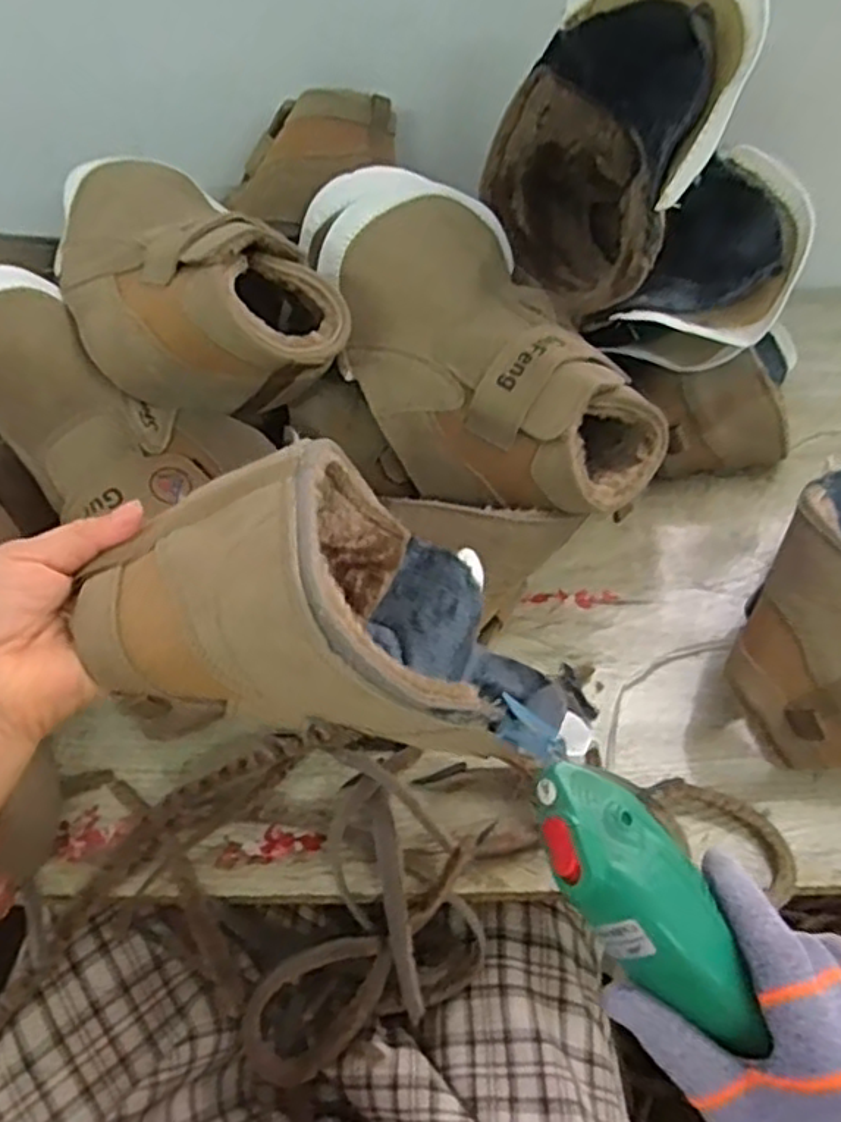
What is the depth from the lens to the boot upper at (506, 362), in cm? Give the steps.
Edge pixels: (331, 180), (616, 514)
Physical span parallel to the image plane ≈ 30.1 cm
Span in the image = sqrt((616 - 331)^2 + (514 - 180)^2) = 439 px
Focal length ≈ 820 px
Distance from the camera = focal length * physical span / span in the image = 820 * 30.1 / 439 = 56.2 cm
